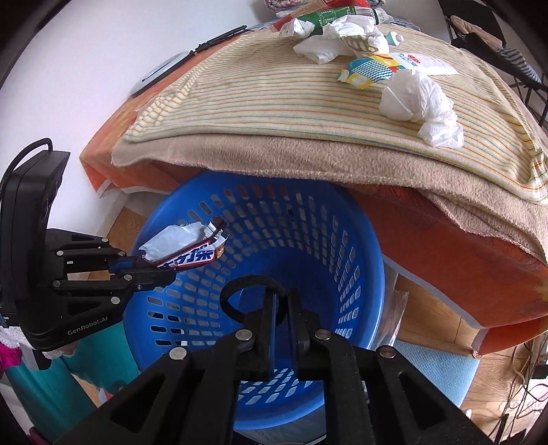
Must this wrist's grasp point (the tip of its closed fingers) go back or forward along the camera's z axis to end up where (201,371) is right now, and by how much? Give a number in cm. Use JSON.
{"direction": "back", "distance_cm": 6.6}

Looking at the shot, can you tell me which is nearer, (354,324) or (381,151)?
(381,151)

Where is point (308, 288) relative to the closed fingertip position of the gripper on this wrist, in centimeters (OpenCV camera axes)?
(5.7, 5.2, 23.2)

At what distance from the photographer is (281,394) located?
14.6cm

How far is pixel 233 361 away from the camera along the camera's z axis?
2.46 inches

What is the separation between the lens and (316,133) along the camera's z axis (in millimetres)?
118

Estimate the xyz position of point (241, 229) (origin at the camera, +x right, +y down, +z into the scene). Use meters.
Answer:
(-0.051, -0.013, 0.310)

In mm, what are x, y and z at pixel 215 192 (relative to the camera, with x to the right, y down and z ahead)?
(-71, -54, 240)

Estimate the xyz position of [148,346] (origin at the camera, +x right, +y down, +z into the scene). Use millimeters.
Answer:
(-127, 109, 163)

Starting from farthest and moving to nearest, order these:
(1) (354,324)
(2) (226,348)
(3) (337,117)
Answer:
(1) (354,324) → (3) (337,117) → (2) (226,348)

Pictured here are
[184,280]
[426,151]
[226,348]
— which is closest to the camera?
[226,348]

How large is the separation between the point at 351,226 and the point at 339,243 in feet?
0.172

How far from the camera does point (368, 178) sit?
0.099 meters

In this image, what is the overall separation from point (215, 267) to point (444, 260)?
31.2cm

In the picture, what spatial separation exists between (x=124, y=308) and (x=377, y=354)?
5.78 inches

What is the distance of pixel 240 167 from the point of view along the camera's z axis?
0.139 metres

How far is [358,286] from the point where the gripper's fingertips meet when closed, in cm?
8.0

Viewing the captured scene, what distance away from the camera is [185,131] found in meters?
0.160

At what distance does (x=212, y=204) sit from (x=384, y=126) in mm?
210

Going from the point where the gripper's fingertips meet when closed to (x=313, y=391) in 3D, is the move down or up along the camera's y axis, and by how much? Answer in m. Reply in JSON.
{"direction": "down", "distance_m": 0.065}

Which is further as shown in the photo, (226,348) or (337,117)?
(337,117)

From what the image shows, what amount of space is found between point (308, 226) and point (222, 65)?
0.924 feet

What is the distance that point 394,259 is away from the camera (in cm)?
22.7

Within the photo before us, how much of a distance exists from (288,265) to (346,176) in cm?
28.5

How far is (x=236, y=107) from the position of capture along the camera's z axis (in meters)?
0.159

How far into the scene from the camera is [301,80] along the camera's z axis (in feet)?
0.513

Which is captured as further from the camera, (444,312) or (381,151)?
(444,312)
